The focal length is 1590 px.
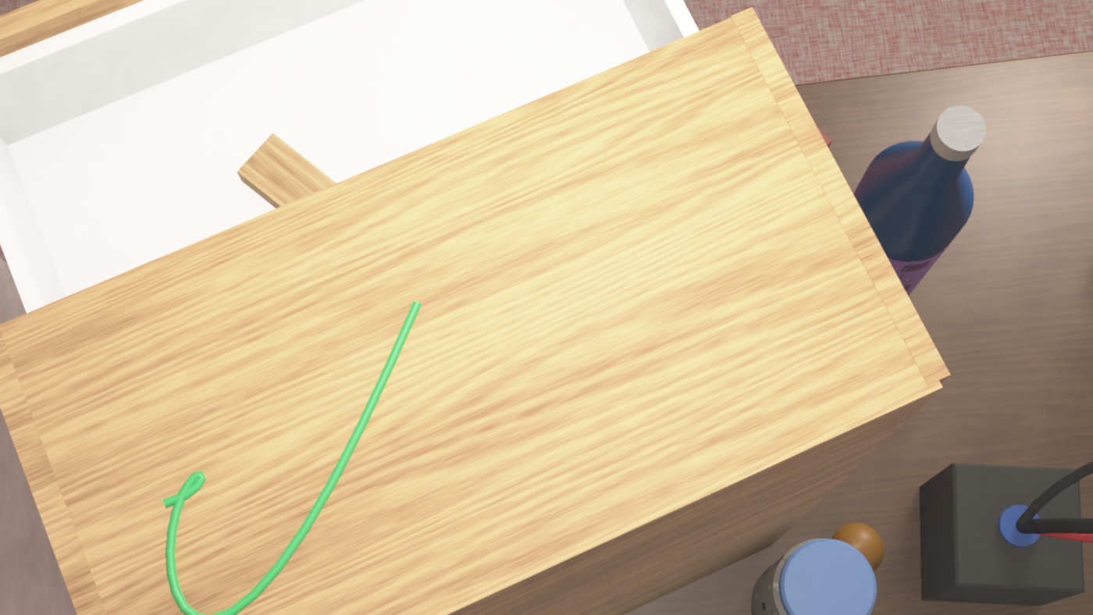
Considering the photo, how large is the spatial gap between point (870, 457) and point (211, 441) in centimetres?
66.7

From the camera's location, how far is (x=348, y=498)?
677 mm

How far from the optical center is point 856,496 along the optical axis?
1212 millimetres

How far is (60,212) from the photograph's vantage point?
0.82m

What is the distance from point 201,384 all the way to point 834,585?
52.0 centimetres

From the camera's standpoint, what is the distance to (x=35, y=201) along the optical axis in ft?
2.69

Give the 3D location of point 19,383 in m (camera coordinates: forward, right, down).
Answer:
(0.690, -0.228, 0.033)

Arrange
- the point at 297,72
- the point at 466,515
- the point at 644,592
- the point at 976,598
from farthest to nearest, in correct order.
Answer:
the point at 976,598
the point at 644,592
the point at 297,72
the point at 466,515

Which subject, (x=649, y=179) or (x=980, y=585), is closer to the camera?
(x=649, y=179)

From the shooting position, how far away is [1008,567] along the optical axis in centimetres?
109.4

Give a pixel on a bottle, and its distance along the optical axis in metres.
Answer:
(922, 193), 1.034 metres

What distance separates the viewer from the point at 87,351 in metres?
0.69

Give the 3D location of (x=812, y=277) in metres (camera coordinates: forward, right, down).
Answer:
(0.705, 0.118, -0.013)

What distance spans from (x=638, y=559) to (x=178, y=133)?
0.33 meters

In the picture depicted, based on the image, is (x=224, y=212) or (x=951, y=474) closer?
(x=224, y=212)

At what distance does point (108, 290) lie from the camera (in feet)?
2.30

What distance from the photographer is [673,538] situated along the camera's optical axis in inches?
31.19

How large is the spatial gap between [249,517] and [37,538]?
91.0cm
